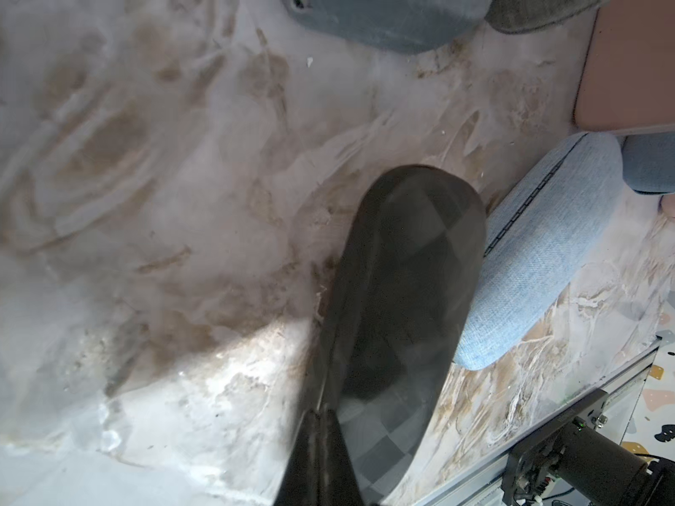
If I'm looking through this camera, how far away is the spot at pixel (467,39)?
A. 23 in
B. 6 in
C. 11 in
=> B. 6 in
Depth of the case located at (404,284) from the viewer?
A. 1 in
B. 2 in
C. 4 in
=> C. 4 in
The spot at pixel (604,320) is further than the spot at pixel (517,452) by how much?
A. 2 in
B. 5 in
C. 9 in
D. 3 in
=> A. 2 in
Let me know the depth of the spot at pixel (386,119).
A. 5 in
B. 2 in
C. 3 in
=> A. 5 in
Work out how far the spot at pixel (242,435) is from the camera's viewpoint.
A. 1 in
B. 2 in
C. 5 in
D. 10 in
=> C. 5 in
Work out how far the spot at pixel (158,394) is from the camera's viewpoint.
A. 4 in
B. 8 in
=> A. 4 in
How far is the case located at (404,284) to the spot at pixel (517,452)?
A. 7 in
B. 5 in
C. 18 in
D. 11 in
=> D. 11 in
